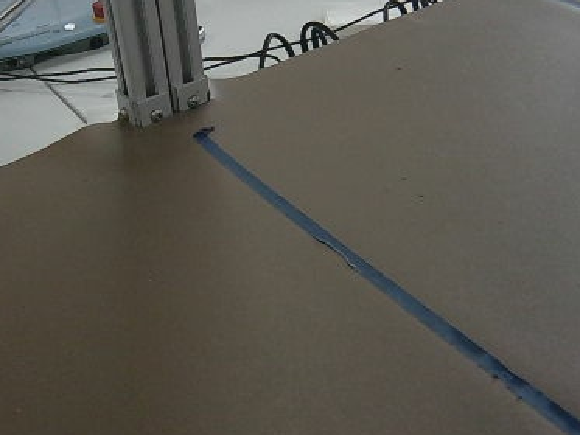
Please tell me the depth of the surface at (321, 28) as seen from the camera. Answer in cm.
Approx. 70.7 centimeters
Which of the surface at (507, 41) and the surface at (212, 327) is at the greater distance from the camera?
The surface at (507, 41)
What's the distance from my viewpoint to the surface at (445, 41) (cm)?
Approx. 64.7 centimeters
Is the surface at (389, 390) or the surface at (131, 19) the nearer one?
The surface at (389, 390)
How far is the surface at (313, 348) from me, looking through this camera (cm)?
Approx. 37.2 centimeters
